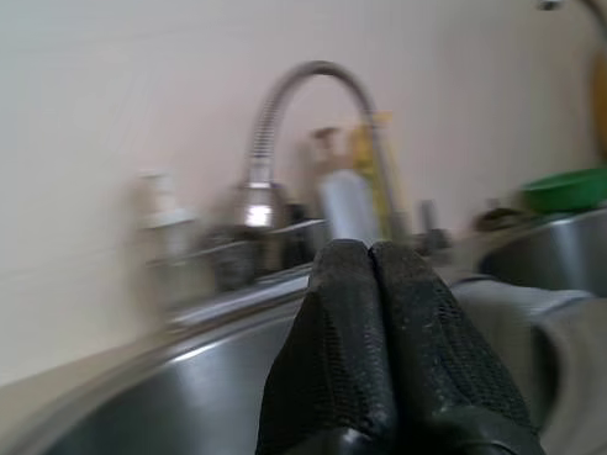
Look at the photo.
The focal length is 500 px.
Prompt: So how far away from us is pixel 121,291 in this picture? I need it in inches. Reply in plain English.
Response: Seen from the camera, pixel 121,291 lies at a depth of 22.3 in.

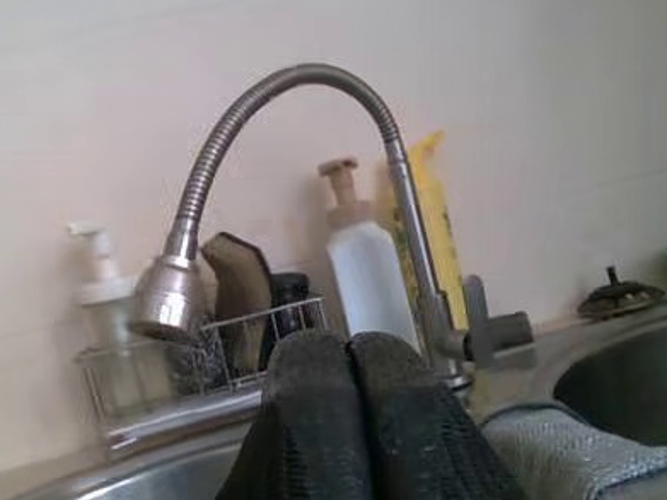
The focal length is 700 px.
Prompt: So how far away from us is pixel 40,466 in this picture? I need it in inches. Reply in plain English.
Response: Seen from the camera, pixel 40,466 lies at a depth of 20.9 in.

